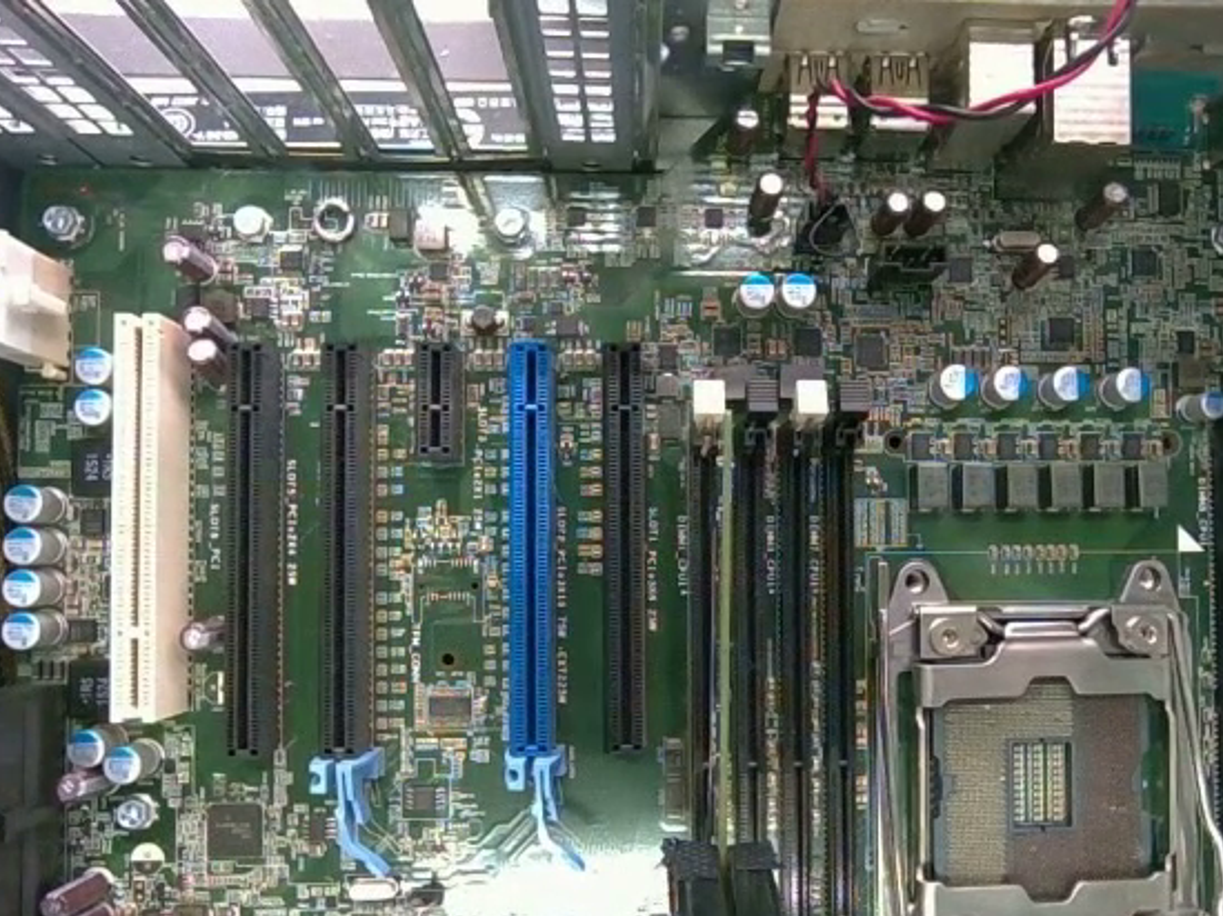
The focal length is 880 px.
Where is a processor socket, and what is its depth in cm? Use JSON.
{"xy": [1039, 768], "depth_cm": 20.1}
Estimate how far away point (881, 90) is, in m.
0.190
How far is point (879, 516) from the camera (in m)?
0.203
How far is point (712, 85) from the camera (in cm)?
19.1
